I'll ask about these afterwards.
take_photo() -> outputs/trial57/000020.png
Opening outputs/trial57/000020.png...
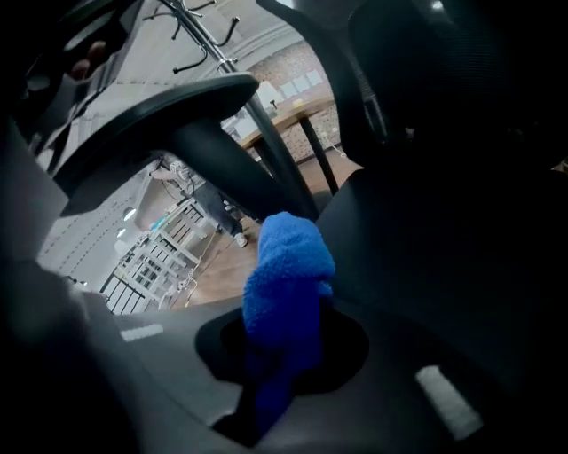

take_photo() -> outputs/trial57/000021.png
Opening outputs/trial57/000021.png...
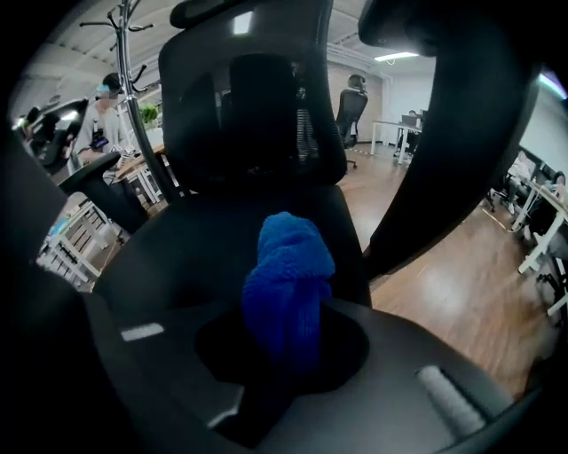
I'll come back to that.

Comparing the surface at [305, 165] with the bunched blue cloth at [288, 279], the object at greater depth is the surface at [305, 165].
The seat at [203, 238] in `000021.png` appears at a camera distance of 223 millimetres.
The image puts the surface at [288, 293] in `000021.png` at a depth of 66 millimetres.
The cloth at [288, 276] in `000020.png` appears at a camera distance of 65 millimetres.
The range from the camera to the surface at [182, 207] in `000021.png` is 313 millimetres.
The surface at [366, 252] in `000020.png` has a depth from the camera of 118 millimetres.
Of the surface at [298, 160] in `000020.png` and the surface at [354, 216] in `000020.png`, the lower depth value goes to the surface at [354, 216] in `000020.png`.
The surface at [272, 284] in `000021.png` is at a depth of 68 millimetres.
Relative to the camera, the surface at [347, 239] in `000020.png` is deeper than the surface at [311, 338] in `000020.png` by 77 millimetres.
